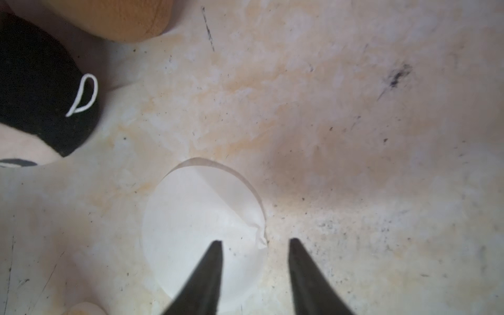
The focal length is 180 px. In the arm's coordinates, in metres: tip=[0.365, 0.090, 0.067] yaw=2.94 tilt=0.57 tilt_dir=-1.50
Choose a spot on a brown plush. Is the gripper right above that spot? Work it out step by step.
Brown plush: at (130, 21)
Where the gripper would land: (266, 223)
Gap right in the image ≈ -0.097 m
Gap up in the image ≈ 0.145 m
Image right, in the arm's axes = (cos(yaw), sin(yaw)) = (cos(2.94), sin(2.94)) = (-0.980, 0.200)
Image up, in the arm's axes = (-sin(yaw), cos(yaw)) = (-0.200, -0.980)
Move = gap right * image right + gap up * image up = -0.097 * (-0.980, 0.200) + 0.145 * (-0.200, -0.980) = (0.066, -0.161) m
Target = tip + move = (0.365, 0.090) + (0.066, -0.161) = (0.431, -0.071) m
Distance to move = sqrt(0.066^2 + (-0.161)^2) = 0.174 m
Lined up (within 0.02 m)? 0.174 >= 0.02, so no
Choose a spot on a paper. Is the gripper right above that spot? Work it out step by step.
Paper: at (203, 207)
Where the gripper would land: (266, 223)
Gap right in the image ≈ -0.057 m
Gap up in the image ≈ 0.011 m
Image right, in the arm's axes = (cos(yaw), sin(yaw)) = (cos(2.94), sin(2.94)) = (-0.980, 0.200)
Image up, in the arm's axes = (-sin(yaw), cos(yaw)) = (-0.200, -0.980)
Move = gap right * image right + gap up * image up = -0.057 * (-0.980, 0.200) + 0.011 * (-0.200, -0.980) = (0.054, -0.022) m
Target = tip + move = (0.365, 0.090) + (0.054, -0.022) = (0.419, 0.068) m
Distance to move = sqrt(0.054^2 + (-0.022)^2) = 0.058 m
Lined up (within 0.02 m)? 0.058 >= 0.02, so no
